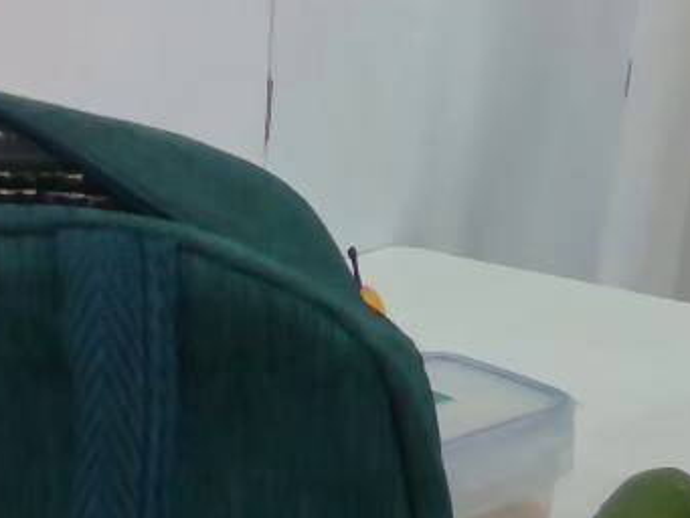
Operator: Which is further off, pixel (494, 41) or pixel (288, 173)?
a) pixel (494, 41) b) pixel (288, 173)
Robot: a
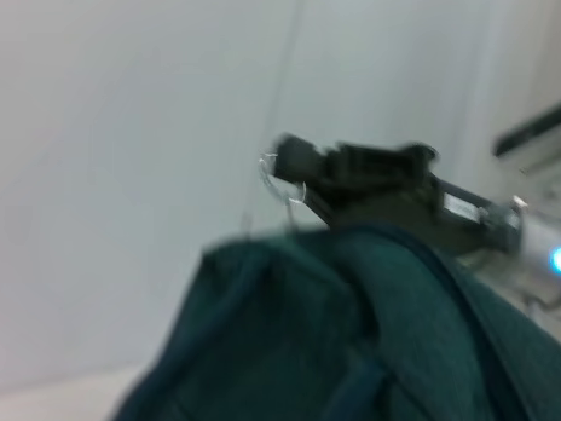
Operator: Which is further off, pixel (0, 105) or pixel (445, 108)?
a) pixel (445, 108) b) pixel (0, 105)
Robot: a
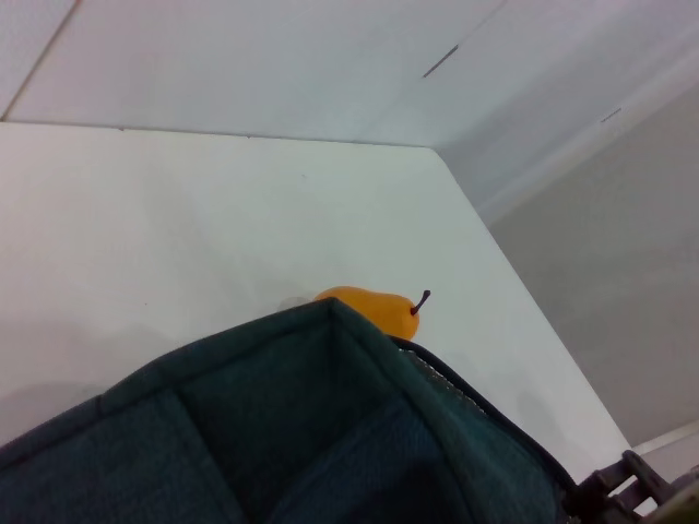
Operator: Which is further off, pixel (618, 383) or pixel (63, 345)?
a) pixel (63, 345) b) pixel (618, 383)
Robot: b
